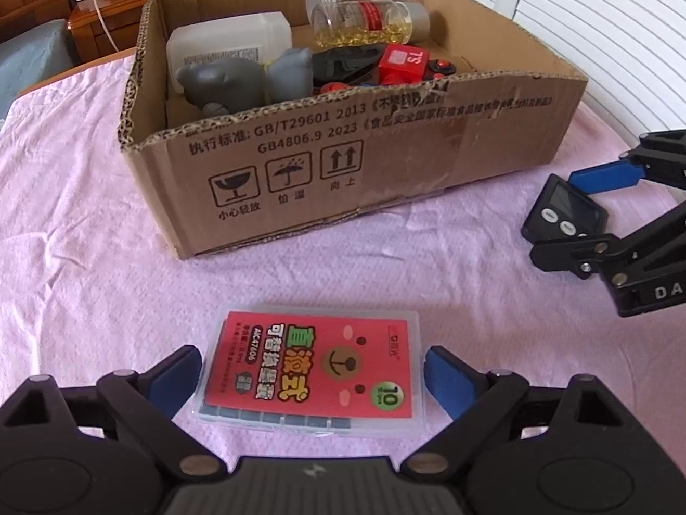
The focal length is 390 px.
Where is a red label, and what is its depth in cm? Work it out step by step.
Location: (311, 365)
Edges: (212, 360), (409, 371)
Apparent size = √((409 − 212)² + (371 − 360)²) = 197 px
Actual size ≈ 7.6 cm
Distance = focal length × actual size / apparent size = 390 × 7.6 / 197 = 15.0 cm
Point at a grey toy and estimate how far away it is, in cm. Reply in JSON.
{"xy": [224, 86], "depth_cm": 18.0}
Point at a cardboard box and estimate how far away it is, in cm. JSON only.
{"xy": [276, 171], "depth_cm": 16.0}
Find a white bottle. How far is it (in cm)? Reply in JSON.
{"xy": [261, 37], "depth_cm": 21.8}
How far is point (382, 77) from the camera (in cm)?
22.7
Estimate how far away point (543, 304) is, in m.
0.18
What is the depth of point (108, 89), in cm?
28.8
